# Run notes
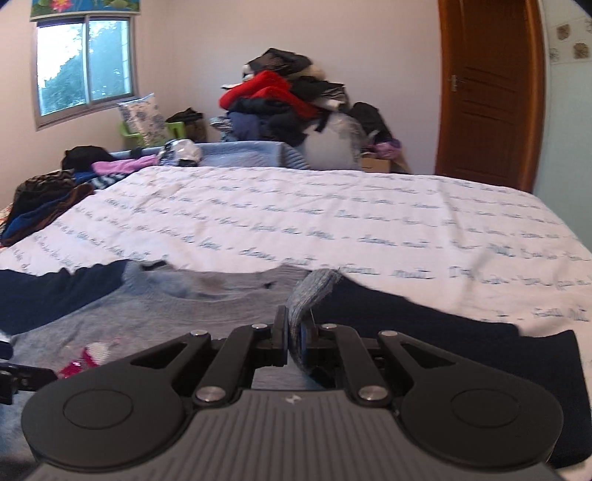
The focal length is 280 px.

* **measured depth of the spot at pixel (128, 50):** 182.4 centimeters
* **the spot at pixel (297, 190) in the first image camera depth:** 50.9 centimeters
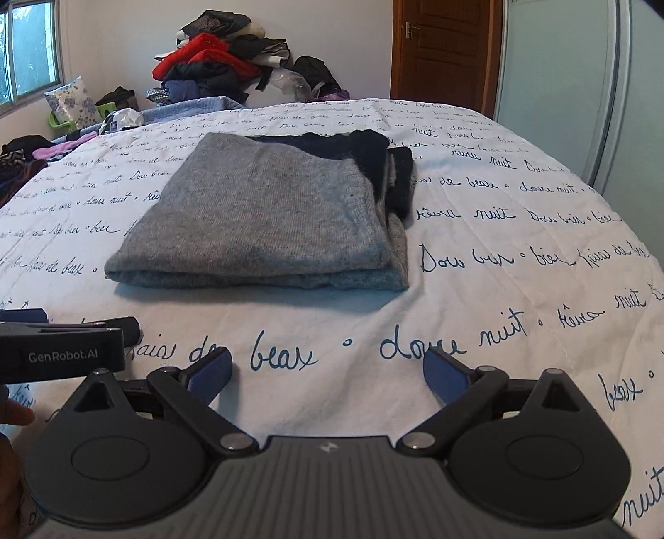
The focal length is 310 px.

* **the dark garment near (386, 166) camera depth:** 24.5 centimeters
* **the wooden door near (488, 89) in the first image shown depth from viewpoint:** 153.5 centimeters
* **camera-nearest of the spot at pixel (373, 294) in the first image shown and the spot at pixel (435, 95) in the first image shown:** the spot at pixel (373, 294) in the first image shown
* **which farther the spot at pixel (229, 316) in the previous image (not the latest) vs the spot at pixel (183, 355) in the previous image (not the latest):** the spot at pixel (229, 316) in the previous image (not the latest)
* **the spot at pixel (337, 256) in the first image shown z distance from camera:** 32.1 centimeters
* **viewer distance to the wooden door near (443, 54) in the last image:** 182.9 centimeters
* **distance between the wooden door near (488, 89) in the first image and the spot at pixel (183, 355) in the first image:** 254.4 centimeters
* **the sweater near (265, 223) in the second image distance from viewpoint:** 19.1 centimeters
